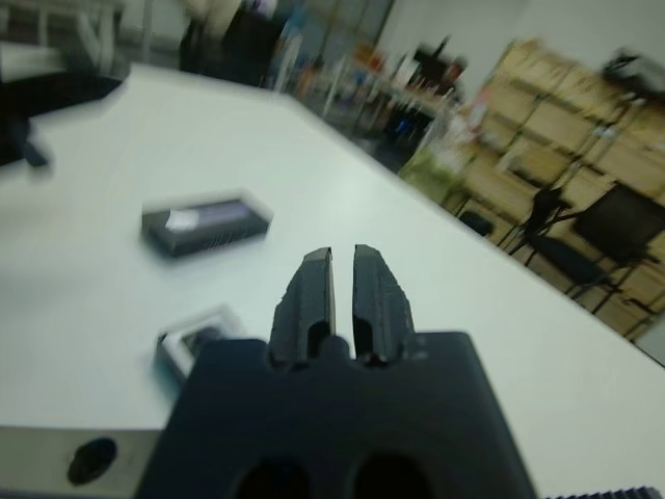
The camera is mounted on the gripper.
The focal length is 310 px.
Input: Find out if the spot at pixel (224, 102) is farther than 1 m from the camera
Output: No.
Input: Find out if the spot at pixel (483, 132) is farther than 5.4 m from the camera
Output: No.
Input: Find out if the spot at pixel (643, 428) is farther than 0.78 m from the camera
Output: No.
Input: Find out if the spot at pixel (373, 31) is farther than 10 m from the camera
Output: No.
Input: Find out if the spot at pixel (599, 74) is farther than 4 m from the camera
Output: No.
